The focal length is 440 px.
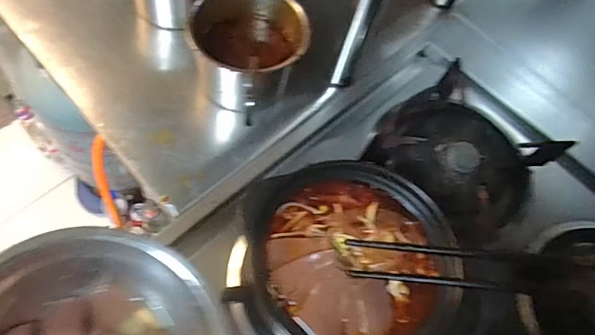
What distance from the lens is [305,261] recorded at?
1.358ft

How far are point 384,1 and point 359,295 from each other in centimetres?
34.9

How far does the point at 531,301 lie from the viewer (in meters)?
0.56

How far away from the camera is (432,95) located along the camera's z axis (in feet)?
2.19

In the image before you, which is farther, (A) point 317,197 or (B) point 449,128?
(B) point 449,128

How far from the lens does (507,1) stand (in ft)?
2.89

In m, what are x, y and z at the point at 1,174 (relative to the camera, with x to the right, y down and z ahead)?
(-1.037, 0.024, 1.437)

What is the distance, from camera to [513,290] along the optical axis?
0.57 m

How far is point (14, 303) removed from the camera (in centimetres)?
29.3

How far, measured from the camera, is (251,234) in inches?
16.61

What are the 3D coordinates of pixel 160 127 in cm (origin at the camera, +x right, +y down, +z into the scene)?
(-19.4, -5.6, 60.7)

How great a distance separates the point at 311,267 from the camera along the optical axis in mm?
413

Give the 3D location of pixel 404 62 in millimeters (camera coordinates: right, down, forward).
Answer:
(159, -159, 717)

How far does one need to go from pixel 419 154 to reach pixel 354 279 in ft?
0.84

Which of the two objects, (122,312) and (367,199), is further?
(367,199)

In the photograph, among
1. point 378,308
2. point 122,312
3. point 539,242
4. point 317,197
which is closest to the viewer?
point 122,312

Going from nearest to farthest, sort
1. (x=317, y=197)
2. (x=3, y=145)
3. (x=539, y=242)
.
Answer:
(x=317, y=197)
(x=539, y=242)
(x=3, y=145)

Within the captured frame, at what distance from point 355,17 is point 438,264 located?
31.4 cm

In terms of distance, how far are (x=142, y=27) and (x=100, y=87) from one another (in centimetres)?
17.8

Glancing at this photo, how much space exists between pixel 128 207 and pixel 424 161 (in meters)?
0.85

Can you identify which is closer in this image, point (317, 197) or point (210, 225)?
point (317, 197)

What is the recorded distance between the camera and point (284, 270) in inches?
16.21

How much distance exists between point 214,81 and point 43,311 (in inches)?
15.69
